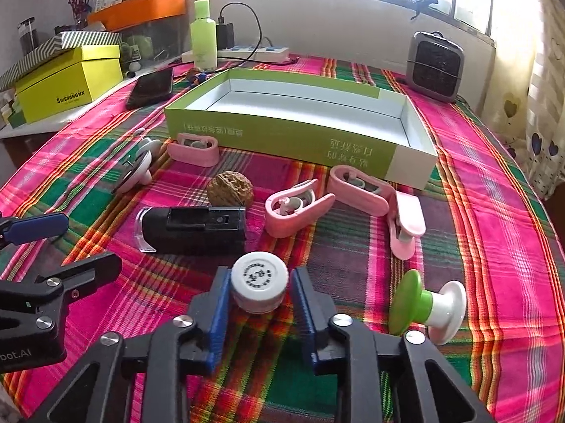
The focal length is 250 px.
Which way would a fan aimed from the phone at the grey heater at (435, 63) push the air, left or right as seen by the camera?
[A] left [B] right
[B]
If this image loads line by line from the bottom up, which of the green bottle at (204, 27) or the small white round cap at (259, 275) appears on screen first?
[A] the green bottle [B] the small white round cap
[B]
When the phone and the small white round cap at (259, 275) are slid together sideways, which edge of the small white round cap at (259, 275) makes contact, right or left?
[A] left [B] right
[A]
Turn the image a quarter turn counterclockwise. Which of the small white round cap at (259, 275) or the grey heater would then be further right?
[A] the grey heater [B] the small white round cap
[B]
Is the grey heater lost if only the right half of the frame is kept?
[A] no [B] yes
[A]
